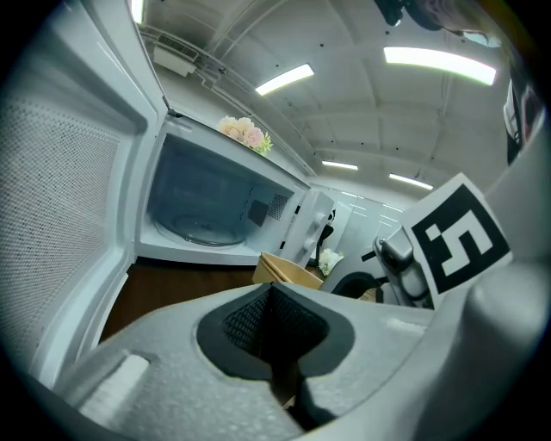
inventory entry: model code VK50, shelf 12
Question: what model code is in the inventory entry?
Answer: the model code is VK50.

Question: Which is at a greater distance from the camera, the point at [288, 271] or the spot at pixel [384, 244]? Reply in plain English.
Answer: Seen from the camera, of the point at [288, 271] and the spot at pixel [384, 244] the further one is the point at [288, 271].

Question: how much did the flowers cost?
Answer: can't tell from a photo

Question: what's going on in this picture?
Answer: a wide-angle view from a gripper shows an open, empty-looking microwave, some flowers, a black and white marker and a ceiling with long lights.

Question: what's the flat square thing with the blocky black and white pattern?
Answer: it's a printed visual marker, like the ones used for tracking.

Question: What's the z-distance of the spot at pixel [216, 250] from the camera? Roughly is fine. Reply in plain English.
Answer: The camera sees the spot at pixel [216, 250] at a depth of 258 millimetres.

